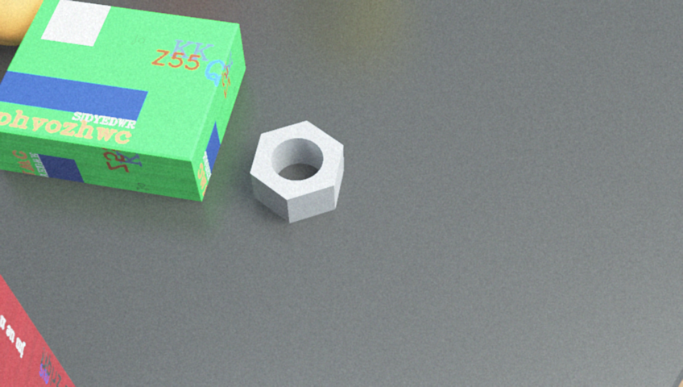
If you measured straight from the box at 120,97 to the nut at 290,152 with a ruler, what would you get?
A) 2 inches
B) 4 inches
C) 3 inches

C

Guess how far the nut at 290,152 is from the lens.
A) 7 inches
B) 14 inches
C) 4 inches

B

Say the depth of the spot at pixel 166,168.
A) 83 inches
B) 45 inches
C) 14 inches
D) 25 inches

C

How far from the camera would you say the box at 120,97 is?
A) 33 inches
B) 22 inches
C) 52 inches
D) 14 inches

D

